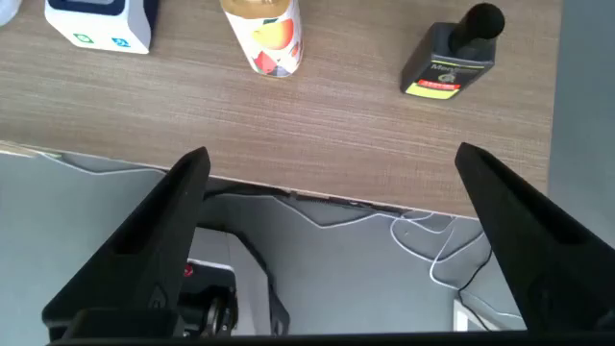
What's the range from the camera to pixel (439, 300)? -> Around 40.7 inches.
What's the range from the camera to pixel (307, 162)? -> Around 14.6 inches.
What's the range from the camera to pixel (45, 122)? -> Around 14.7 inches.
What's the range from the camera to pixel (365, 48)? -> Around 15.2 inches.
